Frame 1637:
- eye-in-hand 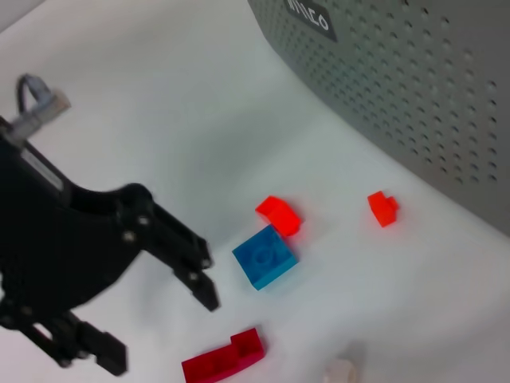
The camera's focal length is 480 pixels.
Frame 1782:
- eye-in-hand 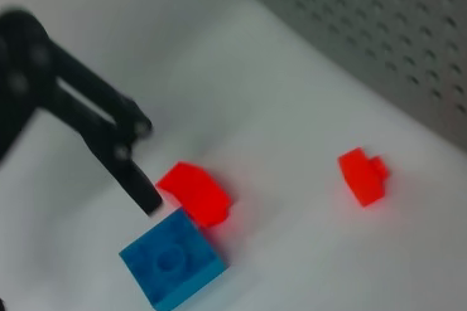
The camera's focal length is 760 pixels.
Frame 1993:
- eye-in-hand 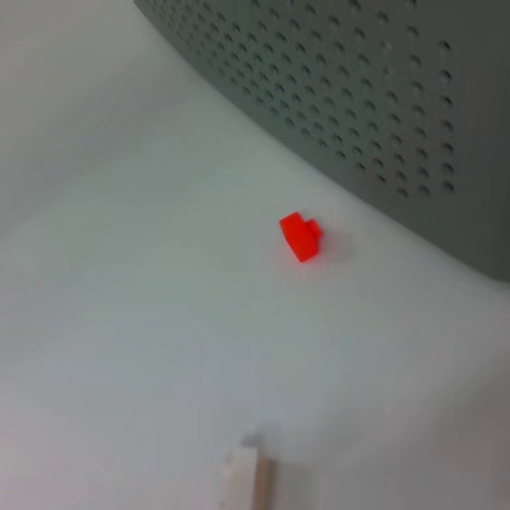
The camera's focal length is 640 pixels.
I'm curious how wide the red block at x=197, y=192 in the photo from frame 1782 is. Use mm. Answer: approx. 17 millimeters
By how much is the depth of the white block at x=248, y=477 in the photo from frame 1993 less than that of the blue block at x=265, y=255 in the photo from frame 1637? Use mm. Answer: 73 millimeters
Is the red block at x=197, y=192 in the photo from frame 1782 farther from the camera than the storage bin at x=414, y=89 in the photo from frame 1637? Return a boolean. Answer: true
